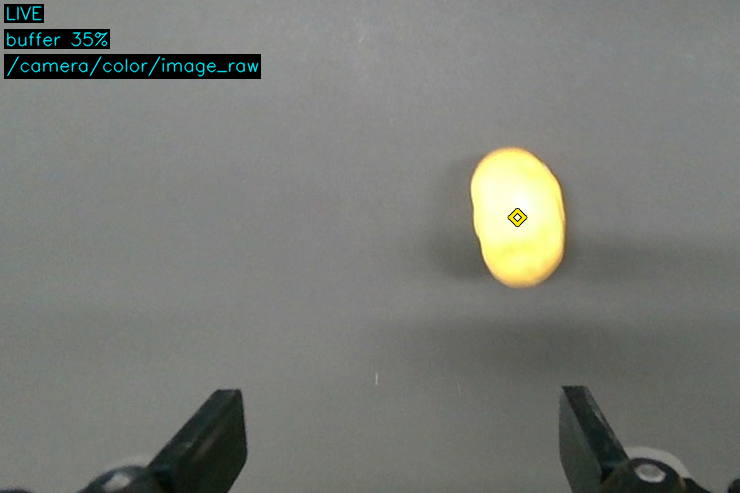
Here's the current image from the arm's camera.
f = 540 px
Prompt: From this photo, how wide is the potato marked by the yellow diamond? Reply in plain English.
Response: Just about 6.3cm.

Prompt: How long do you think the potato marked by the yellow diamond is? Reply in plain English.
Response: I'd guess 9.6cm.

